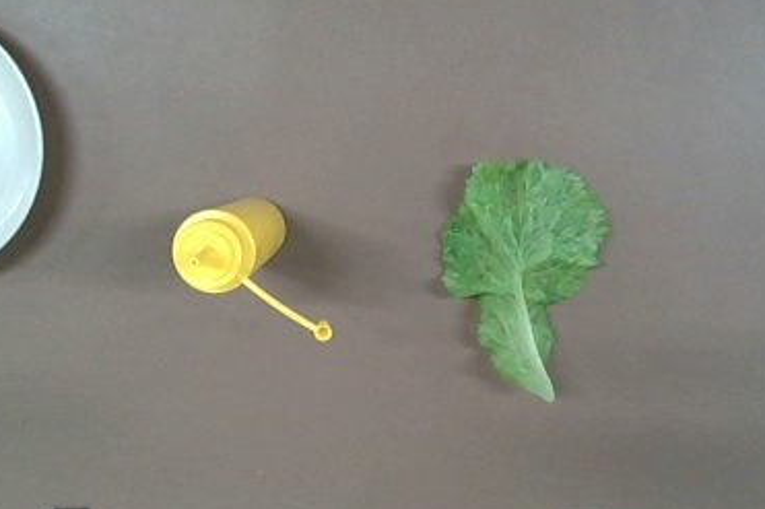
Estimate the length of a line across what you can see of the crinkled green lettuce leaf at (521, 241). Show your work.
Real size: about 14.3 cm
Endpoints: (486, 352), (547, 164)
Apparent size = sqrt((547 - 486)^2 + (352 - 164)^2) = 198 px
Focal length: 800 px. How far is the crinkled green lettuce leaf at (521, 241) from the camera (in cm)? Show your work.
Distance from the camera = focal length * real size / apparent size = 800 * 14.3 / 198 = 57.8 cm
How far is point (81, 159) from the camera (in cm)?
58.7
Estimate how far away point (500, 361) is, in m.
0.575
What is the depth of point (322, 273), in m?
0.596
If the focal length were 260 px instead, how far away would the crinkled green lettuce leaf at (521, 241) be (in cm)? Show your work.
Distance from the camera = focal length * real size / apparent size = 260 * 14.3 / 198 = 18.8 cm
